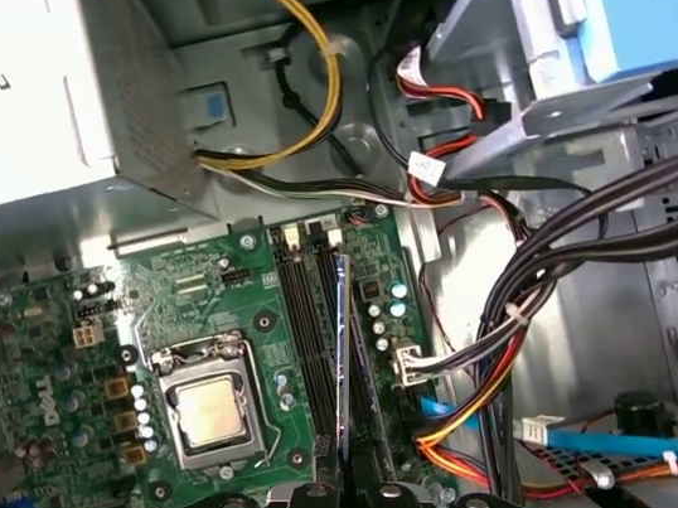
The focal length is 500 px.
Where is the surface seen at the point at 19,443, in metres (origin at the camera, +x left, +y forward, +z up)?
(0.170, 0.253, -0.100)

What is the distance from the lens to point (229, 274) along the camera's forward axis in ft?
0.840

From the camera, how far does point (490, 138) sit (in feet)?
0.516

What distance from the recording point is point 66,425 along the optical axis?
0.255 metres

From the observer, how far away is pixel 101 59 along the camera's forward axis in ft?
0.418

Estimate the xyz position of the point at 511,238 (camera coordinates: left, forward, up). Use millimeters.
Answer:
(-98, 291, 9)

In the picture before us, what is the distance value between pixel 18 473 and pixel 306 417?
0.155m

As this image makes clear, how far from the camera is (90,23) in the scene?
0.125m

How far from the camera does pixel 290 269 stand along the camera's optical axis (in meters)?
0.259

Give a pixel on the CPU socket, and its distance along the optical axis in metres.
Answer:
(212, 410), 0.255 metres

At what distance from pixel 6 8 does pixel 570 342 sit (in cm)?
30.1

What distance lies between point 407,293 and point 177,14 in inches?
7.20

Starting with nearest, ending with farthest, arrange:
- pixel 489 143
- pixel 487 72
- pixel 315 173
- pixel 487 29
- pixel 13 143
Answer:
pixel 13 143, pixel 489 143, pixel 487 29, pixel 487 72, pixel 315 173

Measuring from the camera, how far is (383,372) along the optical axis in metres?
0.265

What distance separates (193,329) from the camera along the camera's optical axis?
260 millimetres

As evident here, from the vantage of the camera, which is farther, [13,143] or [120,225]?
[120,225]

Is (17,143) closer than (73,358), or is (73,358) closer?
(17,143)

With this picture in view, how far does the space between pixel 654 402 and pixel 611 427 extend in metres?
0.024
